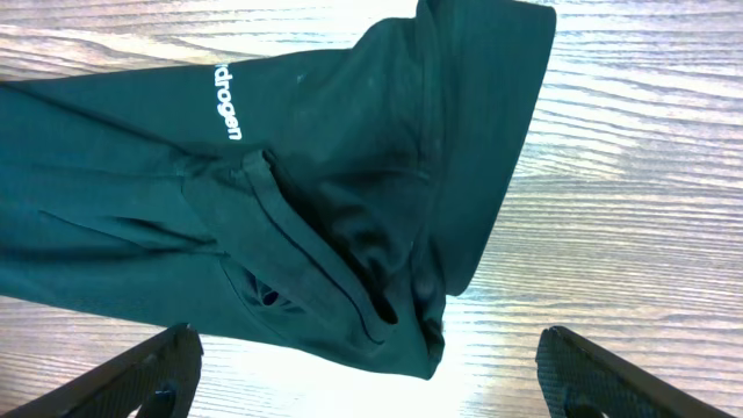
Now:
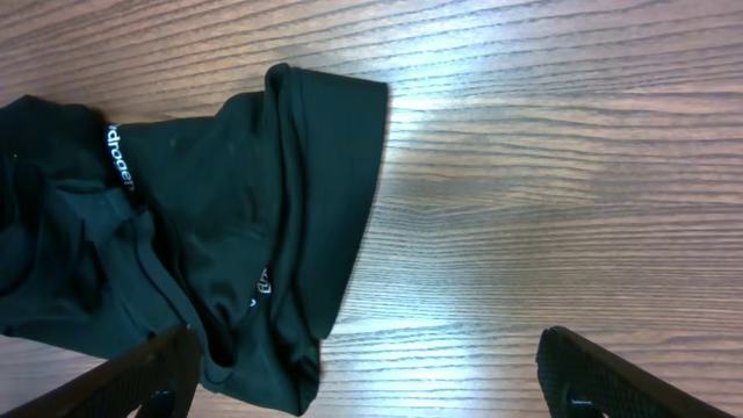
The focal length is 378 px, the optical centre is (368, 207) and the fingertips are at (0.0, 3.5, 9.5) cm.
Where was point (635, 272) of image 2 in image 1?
[647, 249]
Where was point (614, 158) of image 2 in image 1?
[647, 135]
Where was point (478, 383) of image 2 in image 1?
[482, 350]
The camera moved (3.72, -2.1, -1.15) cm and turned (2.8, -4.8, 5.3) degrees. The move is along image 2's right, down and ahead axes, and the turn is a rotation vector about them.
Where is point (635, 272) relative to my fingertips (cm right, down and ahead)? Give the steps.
Match in image 1: (647, 249)
Lens distortion: small
With the camera's turn undone = (647, 249) rotated by (-2.8, 4.8, -5.3) degrees = (705, 242)
Disparity in x = 705 - 635 = 70 px
Pixels from centre = 705 - 368 = 337 px
Depth = (focal length * move right - pixels from centre * move ahead) / disparity = (378 * 3.72 - 337 * (-1.15)) / 70 = (1406.16 - (-387.55)) / 70 = 1793.71 / 70 = 25.6 cm
Right of the camera ~ 18.3 cm
Down from the camera ~ 4.5 cm
Offset = (right, down, depth) - fingertips = (18.3, 4.5, 25.6) - (0.0, 3.5, 9.5) = (18.3, 1.0, 16.1) cm
If I closed now, would that point be between the fingertips? no
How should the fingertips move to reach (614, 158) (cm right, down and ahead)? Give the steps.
Match in image 1: (647, 135)
Lens distortion: small
With the camera's turn undone = (647, 135) rotated by (-2.8, 4.8, -5.3) degrees = (688, 121)
Disparity in x = 688 - 614 = 74 px
Pixels from centre = 688 - 368 = 320 px
Depth = (focal length * move right - pixels from centre * move ahead) / disparity = (378 * 3.72 - 320 * (-1.15)) / 74 = (1406.16 - (-368)) / 74 = 1774.16 / 74 = 24.0 cm
Right of the camera ~ 15.8 cm
Down from the camera ~ -3.1 cm
Offset = (right, down, depth) - fingertips = (15.8, -3.1, 24.0) - (0.0, 3.5, 9.5) = (15.8, -6.6, 14.5) cm
If I closed now, would that point be between the fingertips? no
